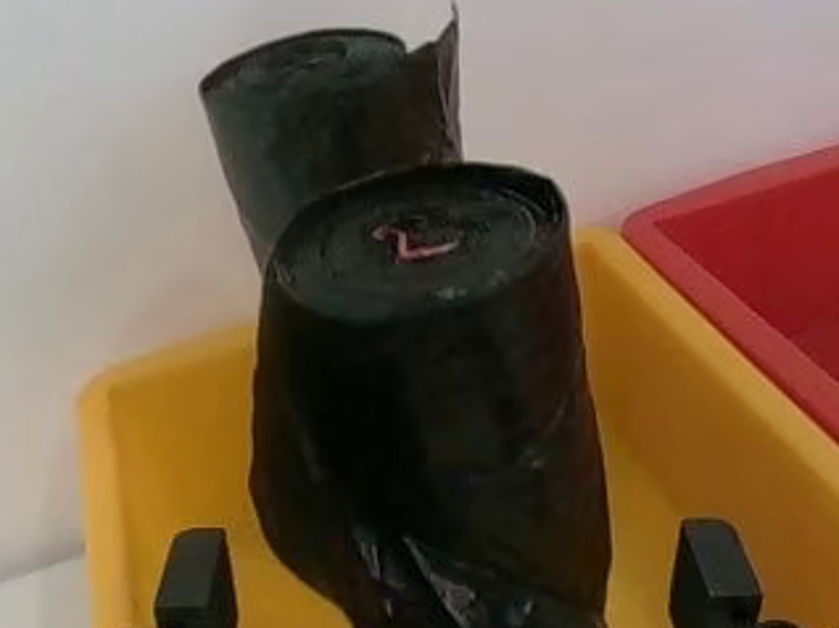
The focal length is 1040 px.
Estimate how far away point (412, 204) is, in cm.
17.3
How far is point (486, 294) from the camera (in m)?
0.149
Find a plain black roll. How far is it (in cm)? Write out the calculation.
Position in the image: (312, 112)
Opposite edges: (225, 169), (457, 82)
Size in pixels = √((457 - 225)² + (169 - 82)²) = 248 px
Physical size ≈ 5.9 cm
Distance = focal length · physical size / size in pixels = 1040 · 5.9 / 248 = 24.7 cm
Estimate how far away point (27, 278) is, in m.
0.301
